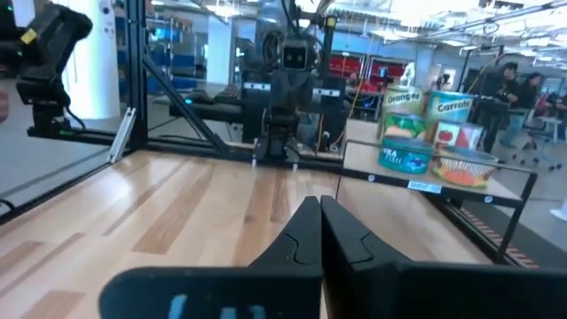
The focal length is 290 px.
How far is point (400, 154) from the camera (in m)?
0.348
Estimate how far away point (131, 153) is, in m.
0.725
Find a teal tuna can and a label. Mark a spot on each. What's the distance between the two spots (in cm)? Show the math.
Teal tuna can: at (406, 153), depth ~ 34.5 cm
Label: at (420, 186), depth ~ 32.8 cm
Gap in the image plane ~ 3.9 cm
Depth gap = 34.5 - 32.8 = 1.7 cm
Total distance = sqrt(gap in the image plane**2 + depth gap**2) = sqrt(3.9**2 + 1.7**2) = 4.3 cm
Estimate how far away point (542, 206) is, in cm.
274.5
